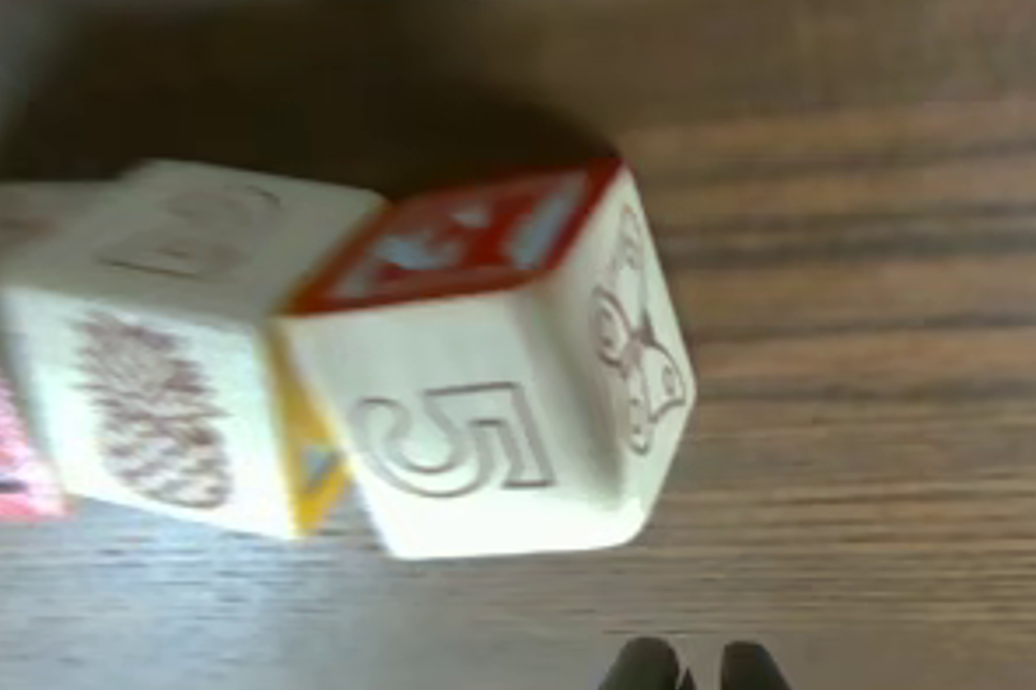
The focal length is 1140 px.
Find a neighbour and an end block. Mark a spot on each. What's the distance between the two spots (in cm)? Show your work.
Neighbour: at (159, 369), depth ≈ 11.6 cm
End block: at (498, 404), depth ≈ 10.7 cm
Offset across the image ≈ 3.6 cm
Depth offset = 11.6 - 10.7 = 0.9 cm
Straight-line distance = √(offset across the image² + depth offset²) = √(3.6² + 0.9²) = 3.7 cm
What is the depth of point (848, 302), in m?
0.129
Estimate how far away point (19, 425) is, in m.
0.125
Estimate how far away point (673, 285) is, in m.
0.133
